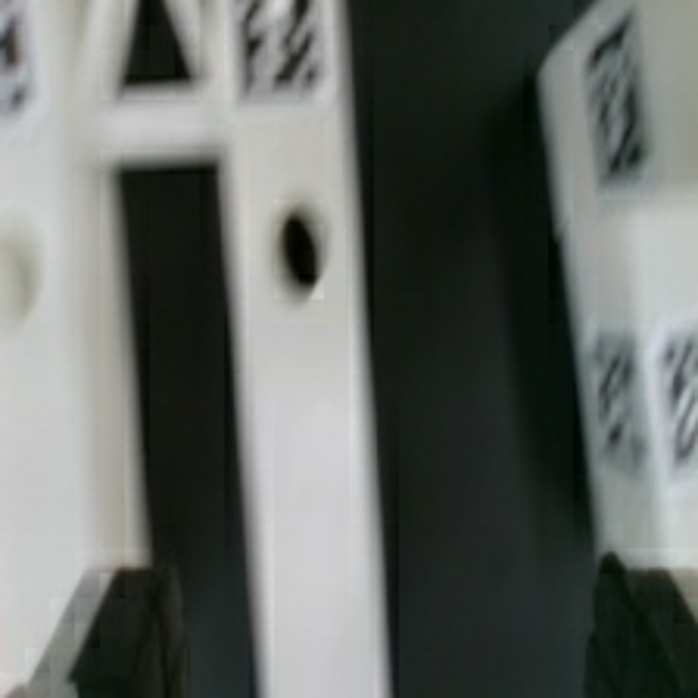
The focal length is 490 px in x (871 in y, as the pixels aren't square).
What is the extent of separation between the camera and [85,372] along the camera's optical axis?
124 mm

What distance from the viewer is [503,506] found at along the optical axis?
155 millimetres

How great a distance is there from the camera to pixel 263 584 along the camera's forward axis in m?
0.123

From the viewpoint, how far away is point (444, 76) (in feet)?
0.489

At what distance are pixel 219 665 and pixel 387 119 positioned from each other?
0.355ft

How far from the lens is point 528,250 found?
0.497ft

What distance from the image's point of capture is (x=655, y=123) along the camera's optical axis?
0.110 metres

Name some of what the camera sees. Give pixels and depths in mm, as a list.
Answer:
- long white bar (303, 406): 123 mm

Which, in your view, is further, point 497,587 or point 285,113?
point 497,587

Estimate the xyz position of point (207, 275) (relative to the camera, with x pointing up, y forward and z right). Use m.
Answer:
(0.012, 0.150, -0.045)

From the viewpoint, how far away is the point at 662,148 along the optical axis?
0.110 metres

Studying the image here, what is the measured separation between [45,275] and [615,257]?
5.64 inches

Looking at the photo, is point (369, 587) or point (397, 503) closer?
point (369, 587)

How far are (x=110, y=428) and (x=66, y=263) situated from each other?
29 mm

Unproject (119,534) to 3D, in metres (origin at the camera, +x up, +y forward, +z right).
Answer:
(-0.030, 0.137, -0.065)

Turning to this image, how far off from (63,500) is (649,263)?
147 mm

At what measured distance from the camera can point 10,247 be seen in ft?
0.391
